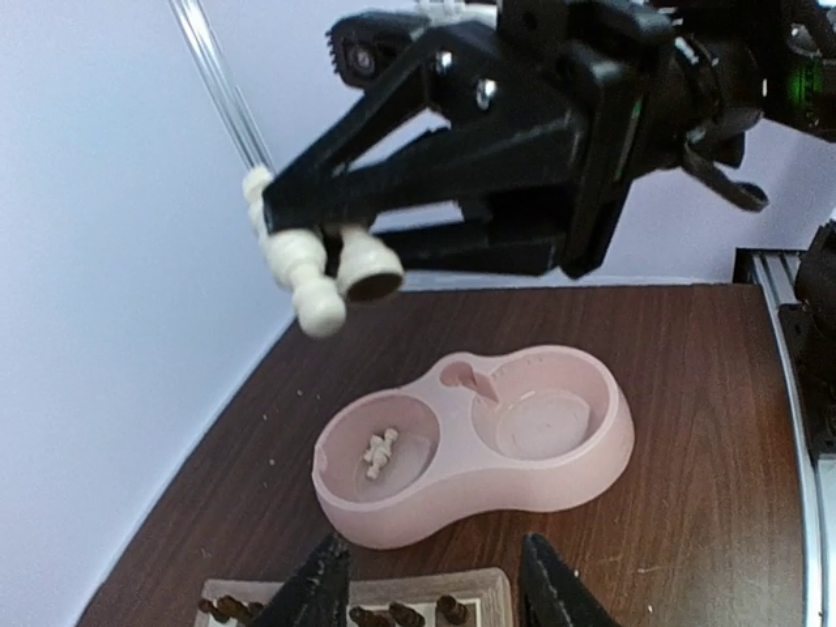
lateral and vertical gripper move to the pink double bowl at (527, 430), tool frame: Right: 8.7 centimetres; down: 16.7 centimetres.
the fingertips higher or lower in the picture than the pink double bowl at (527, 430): Lower.
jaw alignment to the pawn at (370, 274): Left: 1.6 centimetres; up: 5.5 centimetres.
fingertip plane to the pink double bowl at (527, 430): 26.2 centimetres.
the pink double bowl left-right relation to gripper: Right.
